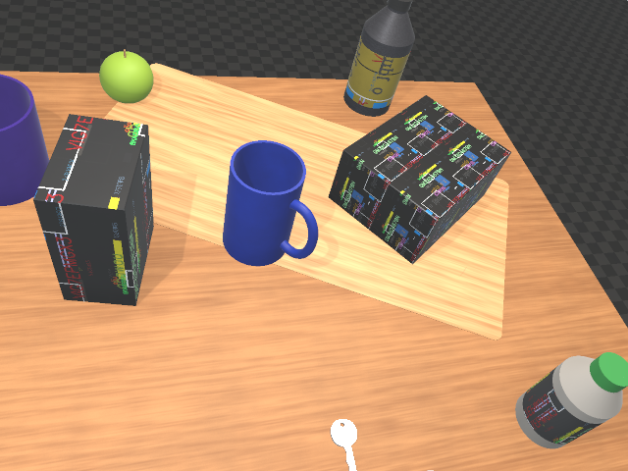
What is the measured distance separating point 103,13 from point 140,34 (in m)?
0.196

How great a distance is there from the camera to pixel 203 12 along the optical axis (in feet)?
7.638

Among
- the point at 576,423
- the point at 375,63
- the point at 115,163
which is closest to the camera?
the point at 115,163

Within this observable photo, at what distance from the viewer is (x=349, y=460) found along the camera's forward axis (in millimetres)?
471

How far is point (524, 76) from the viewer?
2518 mm

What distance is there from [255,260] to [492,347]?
267 millimetres

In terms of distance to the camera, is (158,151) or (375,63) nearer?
(158,151)

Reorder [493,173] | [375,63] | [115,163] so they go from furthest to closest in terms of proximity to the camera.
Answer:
[375,63], [493,173], [115,163]

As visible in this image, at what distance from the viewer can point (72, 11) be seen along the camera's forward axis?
2.151m

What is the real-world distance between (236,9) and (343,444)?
2.280 metres

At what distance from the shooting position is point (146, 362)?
0.492 metres

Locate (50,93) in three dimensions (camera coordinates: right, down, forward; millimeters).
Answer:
(-331, -178, 682)

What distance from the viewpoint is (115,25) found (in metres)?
2.151

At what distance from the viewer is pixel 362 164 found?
0.593 meters

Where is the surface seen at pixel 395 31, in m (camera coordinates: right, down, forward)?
(0.104, -0.258, 0.686)

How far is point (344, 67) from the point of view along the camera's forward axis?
2.279 meters

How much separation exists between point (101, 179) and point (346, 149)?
273 mm

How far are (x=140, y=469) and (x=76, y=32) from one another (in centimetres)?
204.7

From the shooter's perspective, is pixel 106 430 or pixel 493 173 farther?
pixel 493 173

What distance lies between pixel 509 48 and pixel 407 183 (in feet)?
7.854

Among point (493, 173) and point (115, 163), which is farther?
point (493, 173)

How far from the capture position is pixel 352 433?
48.6 centimetres

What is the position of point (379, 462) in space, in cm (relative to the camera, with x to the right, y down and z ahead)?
(5.7, 20.0, 47.7)
